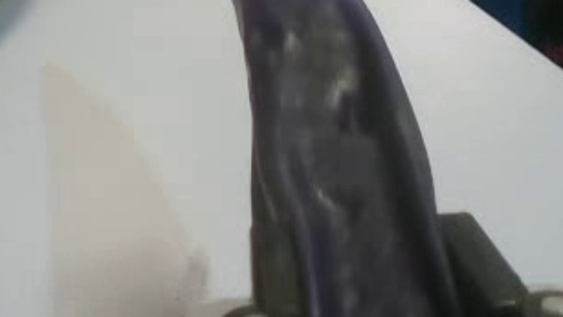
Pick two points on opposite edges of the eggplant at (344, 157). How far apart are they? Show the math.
True size: about 2.9 cm
Endpoints: (252, 180), (423, 139)
Size in pixels = sqrt((423 - 252)^2 + (180 - 139)^2) = 176 px
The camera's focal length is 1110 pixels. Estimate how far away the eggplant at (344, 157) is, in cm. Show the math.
Depth = focal length * true size / size in pixels = 1110 * 2.9 / 176 = 18.3 cm
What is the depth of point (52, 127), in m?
0.370
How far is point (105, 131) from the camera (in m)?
0.370
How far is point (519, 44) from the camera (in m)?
0.423
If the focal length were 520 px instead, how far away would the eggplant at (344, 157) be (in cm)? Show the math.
Depth = focal length * true size / size in pixels = 520 * 2.9 / 176 = 8.6 cm
